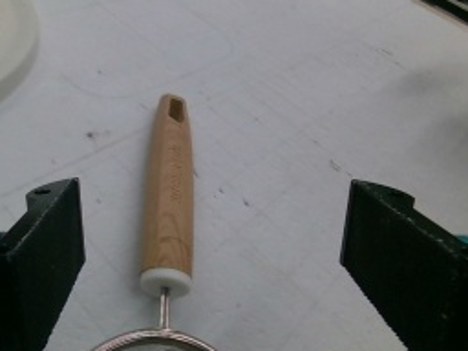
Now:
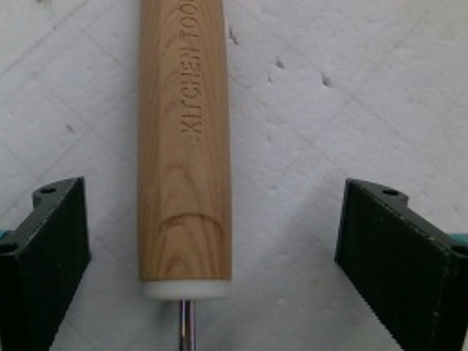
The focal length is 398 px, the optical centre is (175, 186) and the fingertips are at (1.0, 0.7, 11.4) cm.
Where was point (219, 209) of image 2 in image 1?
[188, 239]
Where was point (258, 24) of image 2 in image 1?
[210, 170]
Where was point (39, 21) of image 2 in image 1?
[87, 146]
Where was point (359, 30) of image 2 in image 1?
[263, 182]
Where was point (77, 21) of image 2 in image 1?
[110, 150]
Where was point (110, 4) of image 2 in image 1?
[130, 146]
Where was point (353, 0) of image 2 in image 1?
[260, 168]
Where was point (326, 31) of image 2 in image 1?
[246, 179]
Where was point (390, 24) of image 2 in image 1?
[279, 182]
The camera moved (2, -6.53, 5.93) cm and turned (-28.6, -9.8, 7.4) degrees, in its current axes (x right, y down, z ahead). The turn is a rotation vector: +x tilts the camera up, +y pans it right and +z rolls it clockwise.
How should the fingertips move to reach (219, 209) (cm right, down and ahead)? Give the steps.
Same point in image 1: (188, 239)
Lens distortion: small
Corrected for the turn = (188, 239) rotated by (28.6, 9.8, -7.4) degrees = (255, 25)
Shift in y = 25 - 209 = -184 px
Pixels from centre = 25 - 186 = -161 px
Depth = (focal length × move down - pixels from centre × move ahead) / shift = (398 × (-6.53) - (-161) × 5.93) / (-184) = (-2598.94 - (-954.73)) / (-184) = -1644.21 / (-184) = 8.9 cm
Right of the camera = (x - centre x) × depth / focal length = (219 - 175) × 8.9 / 398 = 1.0 cm
Down from the camera = (y - centre y) × depth / focal length = (209 - 186) × 8.9 / 398 = 0.5 cm
Offset = (right, down, depth) - fingertips = (1.0, 0.5, 8.9) - (1.0, 0.7, 11.4) = (0.0, -0.2, -2.5) cm
Would closing now pinch that exact spot? yes
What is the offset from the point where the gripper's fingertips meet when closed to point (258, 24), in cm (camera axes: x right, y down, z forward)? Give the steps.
Same point in image 1: (210, 170)
Lens distortion: small
Corrected for the turn = (210, 170) rotated by (28.6, 9.8, -7.4) degrees = (276, -68)
Shift in y = -68 - 24 = -92 px
Pixels from centre = -68 - 186 = -254 px
Depth = (focal length × move down - pixels from centre × move ahead) / shift = (398 × (-6.53) - (-254) × 5.93) / (-92) = (-2598.94 - (-1506.22)) / (-92) = -1092.72 / (-92) = 11.9 cm
Right of the camera = (x - centre x) × depth / focal length = (258 - 175) × 11.9 / 398 = 2.5 cm
Down from the camera = (y - centre y) × depth / focal length = (24 - 186) × 11.9 / 398 = -4.8 cm
Offset = (right, down, depth) - fingertips = (2.5, -4.8, 11.9) - (1.0, 0.7, 11.4) = (1.5, -5.5, 0.5) cm
Would closing now pinch that exact spot? no
